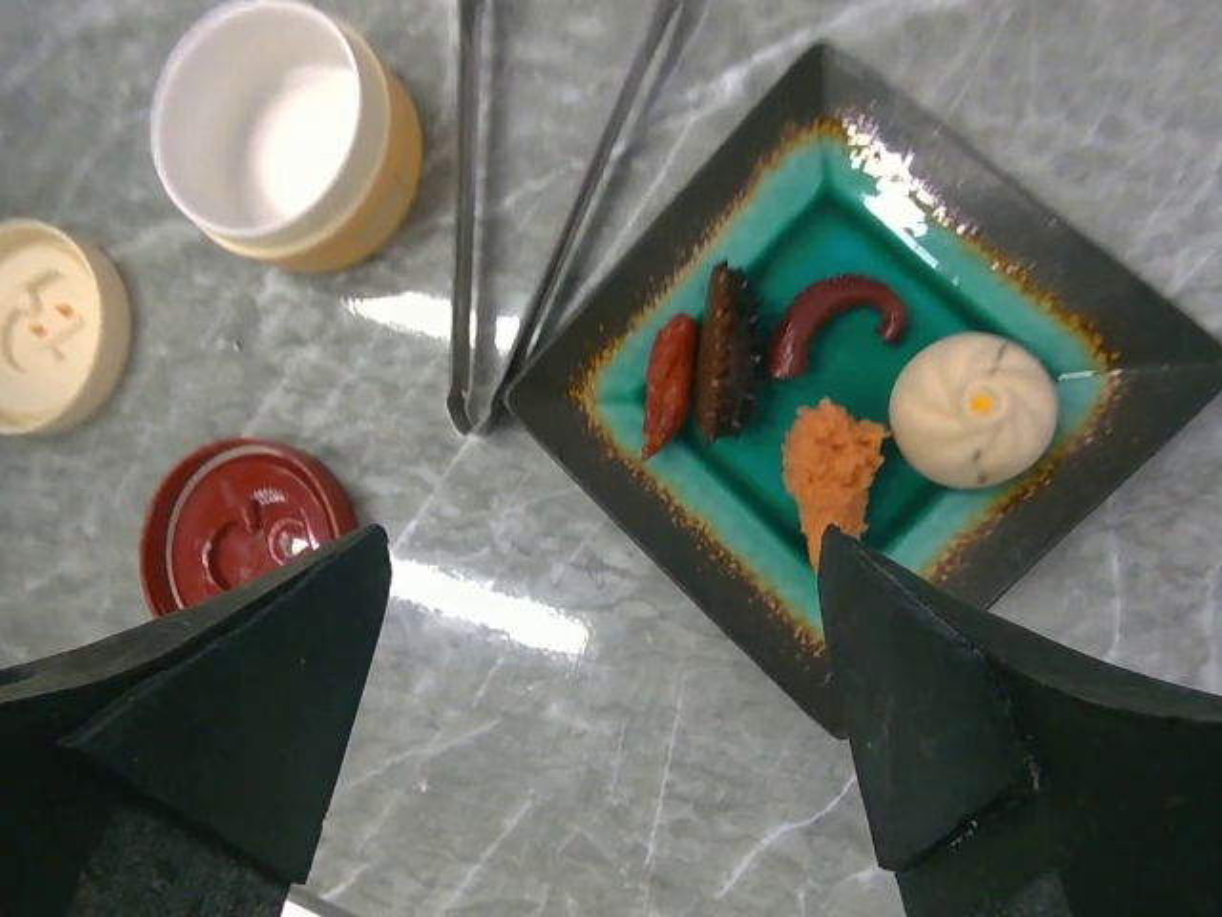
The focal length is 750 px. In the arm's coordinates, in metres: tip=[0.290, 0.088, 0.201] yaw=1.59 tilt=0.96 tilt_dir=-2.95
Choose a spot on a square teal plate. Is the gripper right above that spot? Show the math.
Square teal plate: pixel (1070, 308)
Spot straight below the gripper: (715, 525)
Offset right in the image: about 0.139 m
Offset up in the image: about 0.085 m
Image right, in the arm's axes = (cos(yaw), sin(yaw)) = (cos(1.59), sin(1.59)) = (-0.019, 1.000)
Image up, in the arm's axes = (-sin(yaw), cos(yaw)) = (-1.000, -0.019)
Move = offset right * image right + offset up * image up = 0.139 * (-0.019, 1.000) + 0.085 * (-1.000, -0.019) = (-0.088, 0.137) m
Target = tip + move = (0.290, 0.088) + (-0.088, 0.137) = (0.202, 0.225) m
Length of the move = sqrt((-0.088)^2 + 0.137^2) = 0.163 m
Lined up (within 0.02 m)? 0.163 >= 0.02, so no
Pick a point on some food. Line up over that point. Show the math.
Food: pixel (835, 469)
Spot straight below the gripper: (715, 525)
Offset right in the image: about 0.048 m
Offset up in the image: about 0.022 m
Image right, in the arm's axes = (cos(yaw), sin(yaw)) = (cos(1.59), sin(1.59)) = (-0.019, 1.000)
Image up, in the arm's axes = (-sin(yaw), cos(yaw)) = (-1.000, -0.019)
Move = offset right * image right + offset up * image up = 0.048 * (-0.019, 1.000) + 0.022 * (-1.000, -0.019) = (-0.023, 0.048) m
Target = tip + move = (0.290, 0.088) + (-0.023, 0.048) = (0.267, 0.136) m
Length of the move = sqrt((-0.023)^2 + 0.048^2) = 0.053 m
Lined up before the move (within 0.02 m)? 0.053 >= 0.02, so no
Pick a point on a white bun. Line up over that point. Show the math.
White bun: pixel (974, 405)
Spot straight below the gripper: (715, 525)
Offset right in the image: about 0.098 m
Offset up in the image: about 0.044 m
Image right, in the arm's axes = (cos(yaw), sin(yaw)) = (cos(1.59), sin(1.59)) = (-0.019, 1.000)
Image up, in the arm's axes = (-sin(yaw), cos(yaw)) = (-1.000, -0.019)
Move = offset right * image right + offset up * image up = 0.098 * (-0.019, 1.000) + 0.044 * (-1.000, -0.019) = (-0.046, 0.097) m
Target = tip + move = (0.290, 0.088) + (-0.046, 0.097) = (0.244, 0.185) m
Length of the move = sqrt((-0.046)^2 + 0.097^2) = 0.107 m
Lined up before the move (within 0.02 m)? 0.107 >= 0.02, so no
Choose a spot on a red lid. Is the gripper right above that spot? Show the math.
Red lid: pixel (239, 526)
Spot straight below the gripper: (715, 525)
Offset right in the image: about -0.245 m
Offset up in the image: about -0.003 m
Image right, in the arm's axes = (cos(yaw), sin(yaw)) = (cos(1.59), sin(1.59)) = (-0.019, 1.000)
Image up, in the arm's axes = (-sin(yaw), cos(yaw)) = (-1.000, -0.019)
Move = offset right * image right + offset up * image up = -0.245 * (-0.019, 1.000) + (-0.003) * (-1.000, -0.019) = (0.008, -0.245) m
Target = tip + move = (0.290, 0.088) + (0.008, -0.245) = (0.298, -0.157) m
Length of the move = sqrt(0.008^2 + (-0.245)^2) = 0.245 m
Lined up (within 0.02 m)? 0.245 >= 0.02, so no
